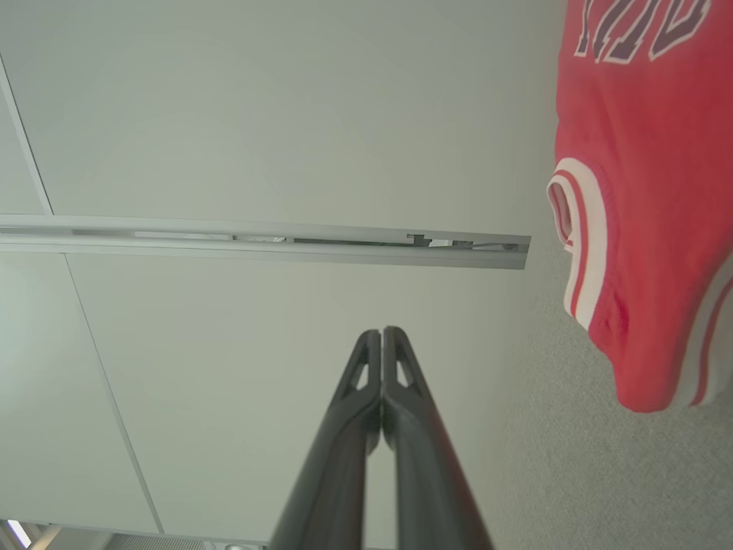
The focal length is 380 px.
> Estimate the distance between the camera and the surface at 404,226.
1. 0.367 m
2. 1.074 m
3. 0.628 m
3
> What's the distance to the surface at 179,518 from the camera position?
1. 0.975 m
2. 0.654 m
1
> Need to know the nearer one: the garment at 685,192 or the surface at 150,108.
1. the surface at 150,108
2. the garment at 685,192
2
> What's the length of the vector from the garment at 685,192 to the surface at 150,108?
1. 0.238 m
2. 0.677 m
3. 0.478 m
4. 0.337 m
2
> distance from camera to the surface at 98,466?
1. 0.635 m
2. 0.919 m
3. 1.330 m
2
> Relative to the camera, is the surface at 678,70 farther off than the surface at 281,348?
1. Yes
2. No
2
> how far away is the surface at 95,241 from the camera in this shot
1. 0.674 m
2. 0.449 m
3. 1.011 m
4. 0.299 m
1
